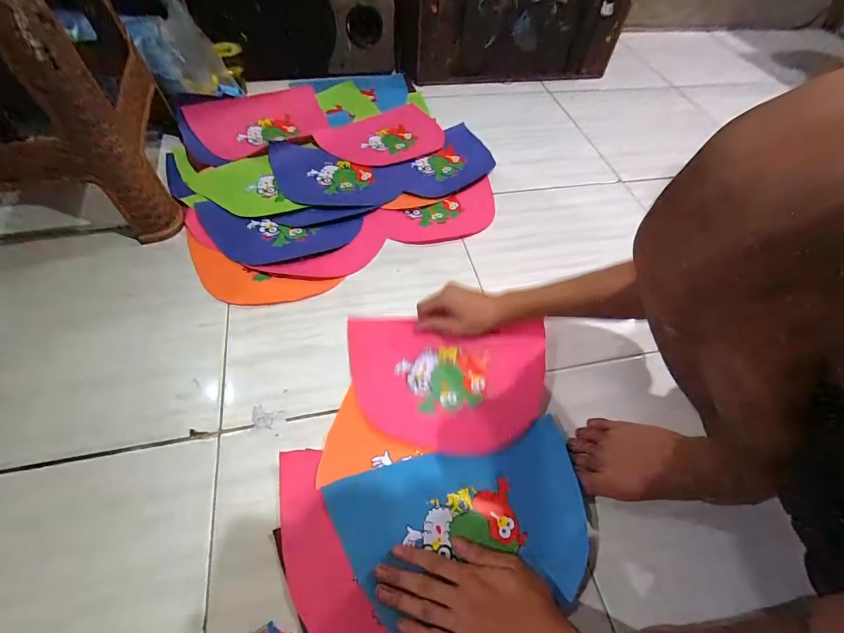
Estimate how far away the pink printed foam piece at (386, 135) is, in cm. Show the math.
Edge pixels: (328, 152), (436, 121)
Physical span ≈ 25.1 cm
Span in pixels = √((436 − 328)² + (152 − 121)²) = 112 px
Focal length ≈ 390 px
Distance from the camera = focal length × physical span ÷ span in pixels = 390 × 25.1 ÷ 112 = 87.4 cm
